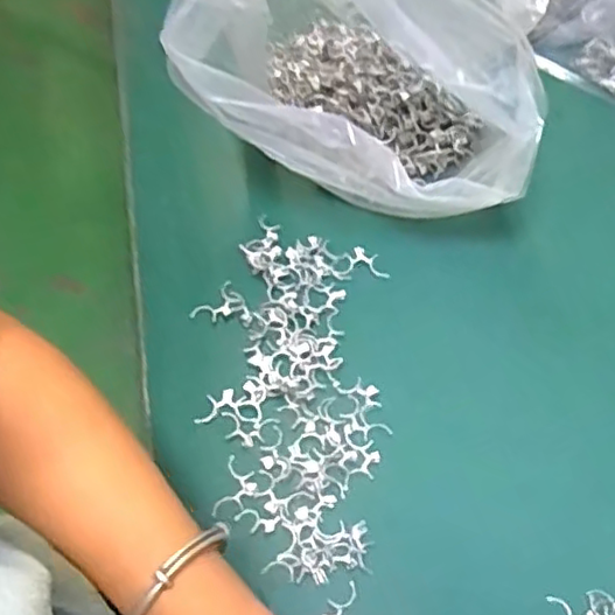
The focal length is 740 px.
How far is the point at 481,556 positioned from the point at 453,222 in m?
0.225

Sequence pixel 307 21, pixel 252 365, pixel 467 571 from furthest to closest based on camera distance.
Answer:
pixel 307 21 → pixel 252 365 → pixel 467 571

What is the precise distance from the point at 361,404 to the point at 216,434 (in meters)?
0.086

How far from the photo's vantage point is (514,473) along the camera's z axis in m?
0.415

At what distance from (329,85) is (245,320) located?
0.182m

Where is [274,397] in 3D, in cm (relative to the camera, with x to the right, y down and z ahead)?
(-1.8, 5.4, 44.2)

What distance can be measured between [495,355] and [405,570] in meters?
0.144

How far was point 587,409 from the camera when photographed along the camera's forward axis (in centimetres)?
43.4

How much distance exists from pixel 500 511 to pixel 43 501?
0.777 feet

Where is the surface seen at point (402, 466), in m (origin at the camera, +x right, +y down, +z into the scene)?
(0.055, 0.092, 0.419)

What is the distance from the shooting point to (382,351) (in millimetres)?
457

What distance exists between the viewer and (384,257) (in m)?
0.496

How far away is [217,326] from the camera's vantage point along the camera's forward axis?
470mm

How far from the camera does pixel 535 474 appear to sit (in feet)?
1.357

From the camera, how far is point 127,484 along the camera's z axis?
33.9 centimetres

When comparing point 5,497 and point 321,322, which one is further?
point 321,322

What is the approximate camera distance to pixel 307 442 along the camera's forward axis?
426mm

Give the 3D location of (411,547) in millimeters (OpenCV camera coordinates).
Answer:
(57, 132, 396)

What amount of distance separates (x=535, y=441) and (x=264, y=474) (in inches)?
6.26

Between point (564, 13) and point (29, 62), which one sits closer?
point (564, 13)

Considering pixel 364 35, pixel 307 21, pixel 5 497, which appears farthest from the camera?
pixel 307 21

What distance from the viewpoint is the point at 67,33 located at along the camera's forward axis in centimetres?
160.7
